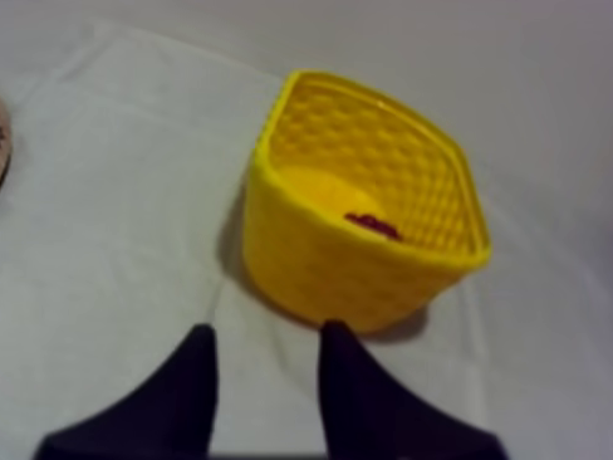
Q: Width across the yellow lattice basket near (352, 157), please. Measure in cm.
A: 16.0 cm
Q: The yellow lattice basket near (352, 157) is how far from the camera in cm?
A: 49.1 cm
